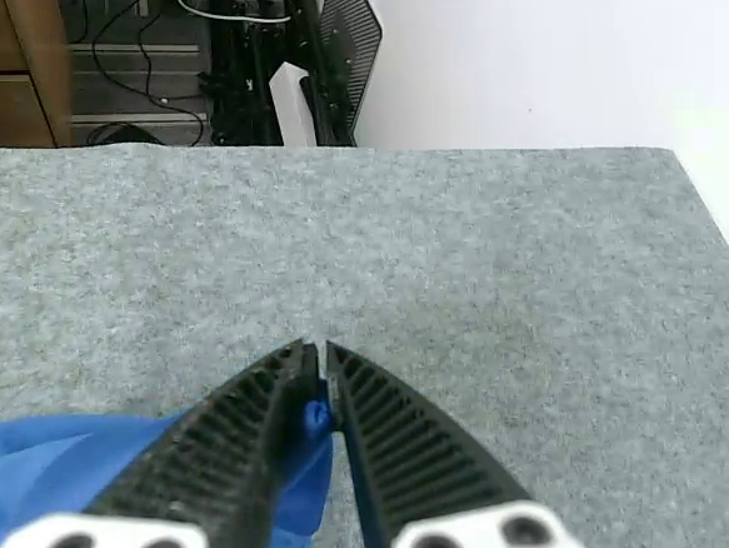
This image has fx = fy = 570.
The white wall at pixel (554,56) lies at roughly 52.7 cm from the camera.
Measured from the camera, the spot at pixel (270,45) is 106.3 cm away.
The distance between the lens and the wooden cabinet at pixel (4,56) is 79.8 cm.
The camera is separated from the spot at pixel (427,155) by 38.8 cm.
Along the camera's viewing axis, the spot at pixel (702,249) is 39.7 cm out.
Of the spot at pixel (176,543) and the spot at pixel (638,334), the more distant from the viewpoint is the spot at pixel (638,334).
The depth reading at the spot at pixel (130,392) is 27.9 cm.
